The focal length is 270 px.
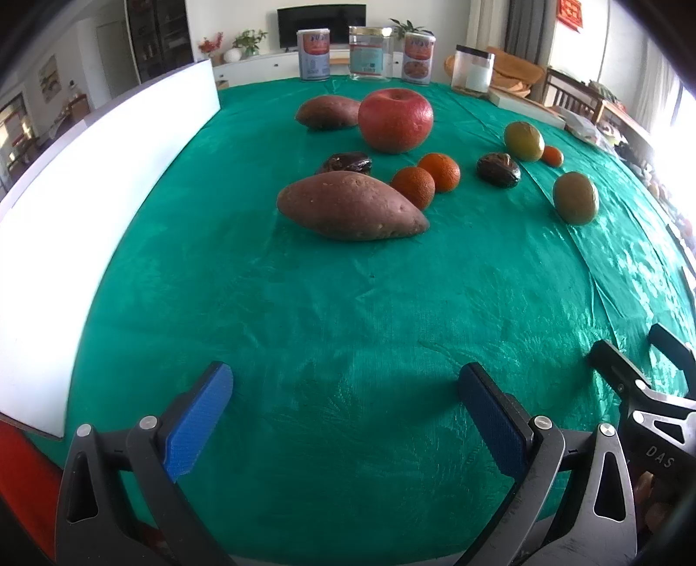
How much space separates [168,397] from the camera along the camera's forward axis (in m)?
0.102

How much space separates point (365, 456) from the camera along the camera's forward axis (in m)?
0.093

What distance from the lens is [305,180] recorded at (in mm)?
139

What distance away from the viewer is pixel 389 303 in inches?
5.25

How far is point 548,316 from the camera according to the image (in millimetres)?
126

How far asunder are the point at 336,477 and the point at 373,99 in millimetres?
257

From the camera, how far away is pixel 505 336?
0.121 meters

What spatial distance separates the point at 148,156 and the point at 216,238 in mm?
150

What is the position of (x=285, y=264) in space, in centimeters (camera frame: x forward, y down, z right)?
(14.7, -1.4, -3.3)

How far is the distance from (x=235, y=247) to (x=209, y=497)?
0.457ft

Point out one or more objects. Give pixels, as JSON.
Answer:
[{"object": "white board", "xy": [87, 209]}]

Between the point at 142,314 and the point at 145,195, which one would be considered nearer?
the point at 142,314

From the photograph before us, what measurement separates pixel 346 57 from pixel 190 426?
9.467 ft

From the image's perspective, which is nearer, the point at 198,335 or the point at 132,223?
the point at 198,335

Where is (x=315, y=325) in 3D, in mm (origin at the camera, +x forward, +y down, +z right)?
(126, 17, -14)

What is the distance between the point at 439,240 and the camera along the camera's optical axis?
15.9 centimetres

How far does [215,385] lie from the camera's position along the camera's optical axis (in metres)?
0.093

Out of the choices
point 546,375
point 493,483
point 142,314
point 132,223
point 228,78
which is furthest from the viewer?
point 228,78
